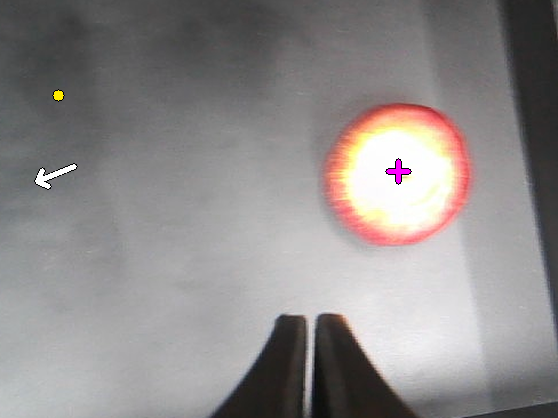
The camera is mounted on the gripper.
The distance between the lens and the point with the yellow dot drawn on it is 36.9 centimeters.
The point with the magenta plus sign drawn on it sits 28.5 centimeters from the camera.
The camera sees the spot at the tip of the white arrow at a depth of 37.4 centimeters.
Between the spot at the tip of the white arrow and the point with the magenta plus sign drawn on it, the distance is 23.3 centimeters.
